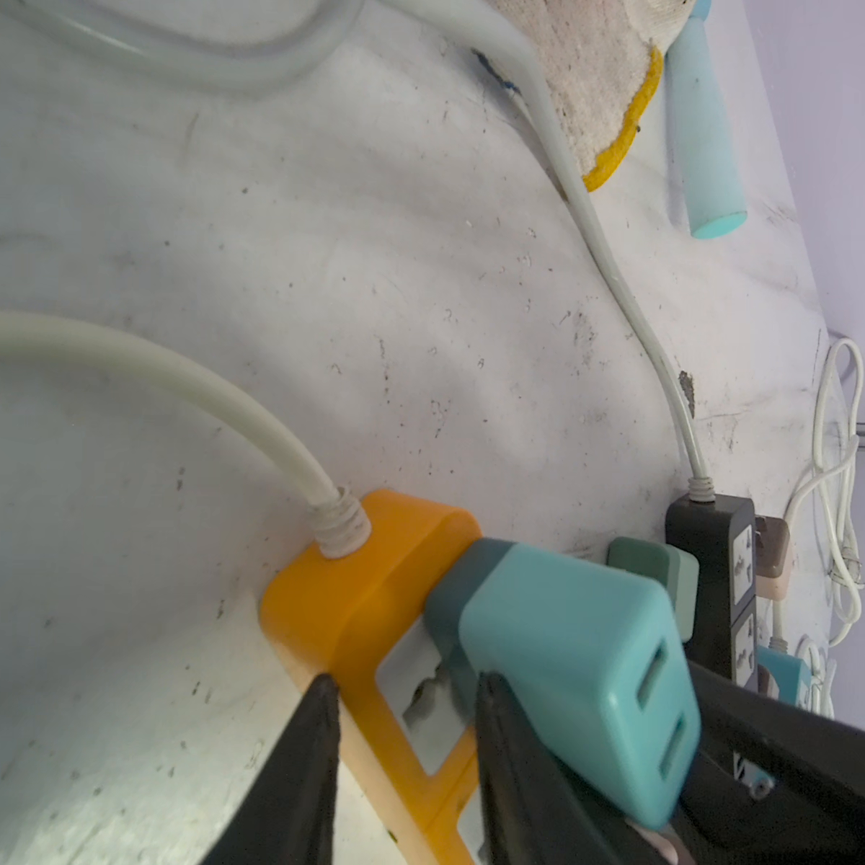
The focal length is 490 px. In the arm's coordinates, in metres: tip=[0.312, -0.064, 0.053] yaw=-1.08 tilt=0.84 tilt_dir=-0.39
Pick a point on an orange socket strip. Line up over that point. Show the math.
Orange socket strip: pixel (356, 590)
Going straight down, the gripper lands at: (378, 685)
Error right in the image ≈ -0.004 m
Error up in the image ≈ 0.019 m
Image right, in the arm's axes = (cos(yaw), sin(yaw)) = (cos(-1.08), sin(-1.08)) = (0.471, -0.882)
Image up, in the arm's axes = (-sin(yaw), cos(yaw)) = (0.882, 0.471)
Move = error right × image right + error up × image up = -0.004 × (0.471, -0.882) + 0.019 × (0.882, 0.471) = (0.015, 0.012) m
New position = tip + move = (0.312, -0.064) + (0.015, 0.012) = (0.327, -0.052) m
Distance to move = √(0.015² + 0.012²) = 0.019 m
Lined up already (within 0.02 m)? 0.019 < 0.02, so yes
